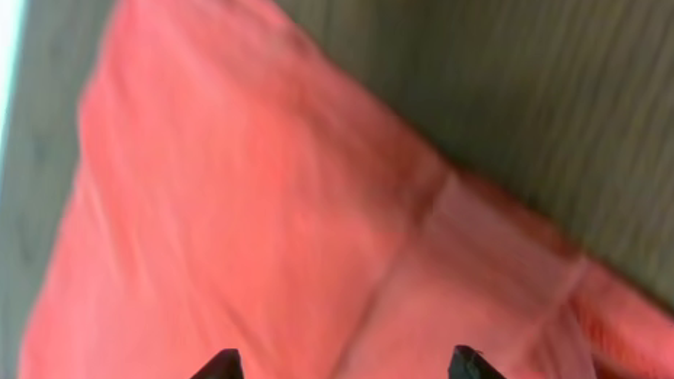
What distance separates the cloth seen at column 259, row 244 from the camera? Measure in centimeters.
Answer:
about 22.3 centimeters
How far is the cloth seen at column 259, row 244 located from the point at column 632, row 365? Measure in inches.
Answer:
about 6.1 inches
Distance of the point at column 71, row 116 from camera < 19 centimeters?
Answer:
nope
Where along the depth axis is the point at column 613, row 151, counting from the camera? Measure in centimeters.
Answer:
about 13.5 centimeters
